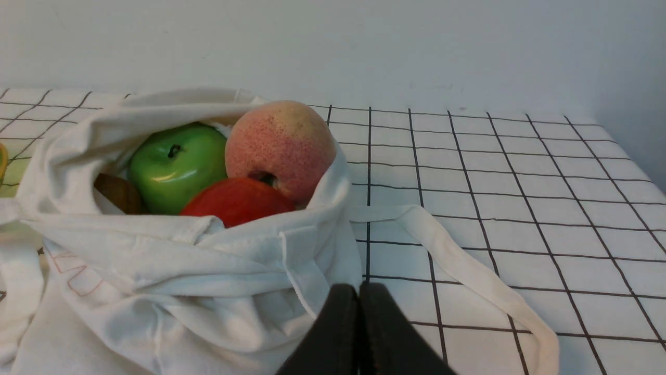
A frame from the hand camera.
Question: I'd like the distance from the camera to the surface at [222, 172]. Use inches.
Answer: 13.3 in, roughly.

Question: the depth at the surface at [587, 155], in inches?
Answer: The camera is 20.0 in from the surface at [587, 155].

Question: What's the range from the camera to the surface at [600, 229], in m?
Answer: It's 0.406 m away.

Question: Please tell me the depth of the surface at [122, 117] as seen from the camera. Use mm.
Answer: I'd say 314 mm.

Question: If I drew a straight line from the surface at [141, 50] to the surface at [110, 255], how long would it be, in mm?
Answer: It comes to 364 mm.

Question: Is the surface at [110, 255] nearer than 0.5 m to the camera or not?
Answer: yes

